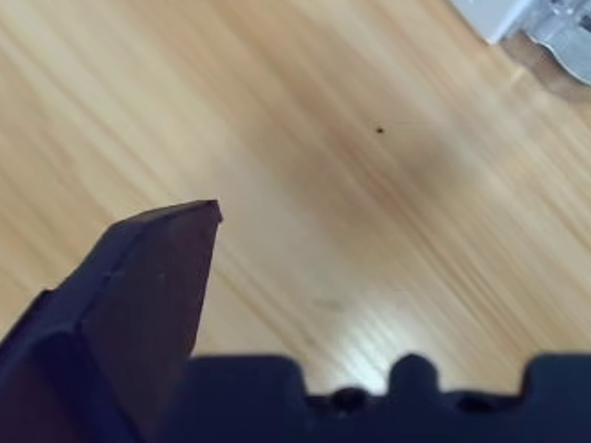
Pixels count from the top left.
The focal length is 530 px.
From the camera's viewpoint, the farther of the surface at (20, 368) and the surface at (133, 149) is the surface at (133, 149).
The surface at (352, 56) has a depth from the camera of 27.3cm.
The surface at (570, 4) appears at a camera distance of 20.2cm.
Behind the surface at (77, 433), at a greater camera distance, sits the surface at (122, 47), by 19.5cm.
The distance between the lens and the surface at (29, 83) is 27.9cm.
